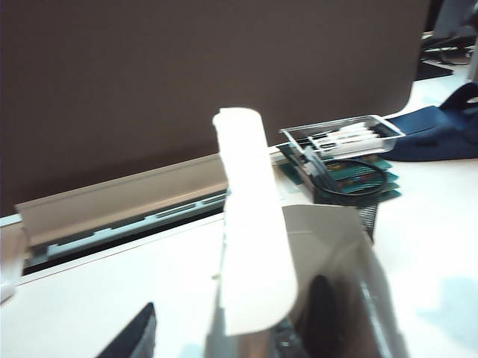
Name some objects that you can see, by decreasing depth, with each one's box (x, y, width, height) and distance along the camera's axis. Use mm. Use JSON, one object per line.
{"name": "blue fabric bag", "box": [380, 82, 98, 79], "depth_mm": 598}
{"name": "clear plastic tray", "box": [280, 115, 125, 44], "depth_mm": 583}
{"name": "computer monitor", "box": [0, 0, 428, 216], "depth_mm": 500}

